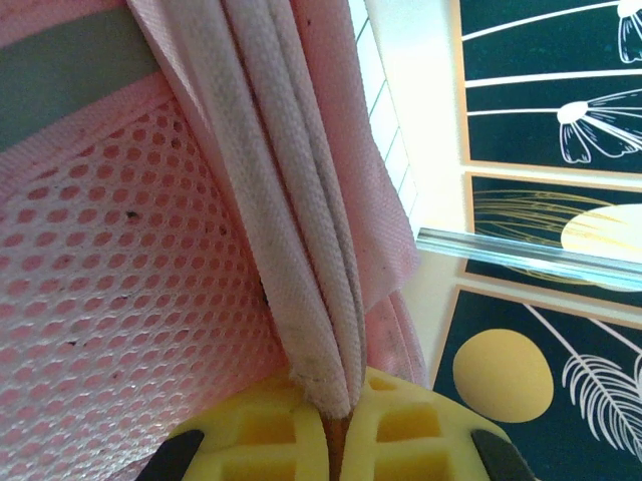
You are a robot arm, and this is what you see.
Q: Can you tell me whether point (544,237) or point (260,236) is closer to the camera? Reply in plain English.
A: Comparing how far point (544,237) and point (260,236) are from the camera, the nearer is point (260,236).
Q: Tell me the distance from the viewpoint to point (616,32). Reply in plain English.
A: From the viewpoint of this photo, point (616,32) is 420 mm away.
Q: For this image, determine the depth of point (266,425). Reply in plain English.
A: Point (266,425) has a depth from the camera of 72 mm.
Q: Compare the depth of point (388,406) and point (422,289); which is closer to the camera? Reply in plain English.
A: Measured from the camera, the closer of point (388,406) and point (422,289) is point (388,406).
Q: What's the distance to point (290,200) from the camera position? Reply in plain English.
A: Point (290,200) has a depth from the camera of 72 mm.
Q: Distance of point (616,32) relative to point (422,289)? Reply in plain English.
A: The estimated distance from point (616,32) to point (422,289) is 590 mm.
